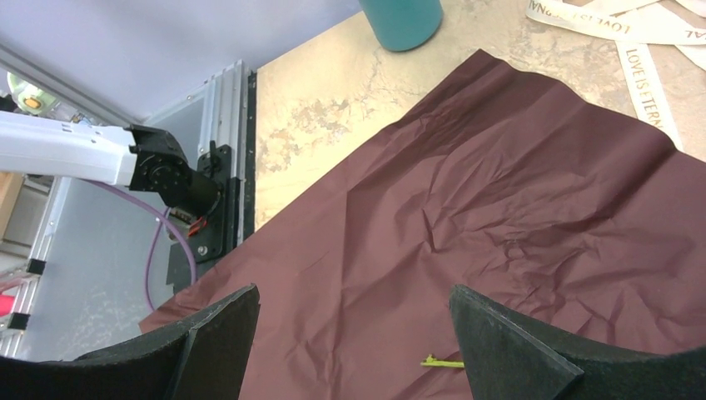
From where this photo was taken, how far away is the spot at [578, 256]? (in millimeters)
Roughly 319 millimeters
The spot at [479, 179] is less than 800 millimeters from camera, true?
Yes
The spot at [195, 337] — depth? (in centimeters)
Roughly 8.7 centimeters
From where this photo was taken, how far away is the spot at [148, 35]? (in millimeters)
Roughly 631 millimeters
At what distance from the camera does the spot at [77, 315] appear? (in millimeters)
Roughly 625 millimeters
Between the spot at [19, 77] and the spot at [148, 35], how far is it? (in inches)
Roughly 9.5 inches
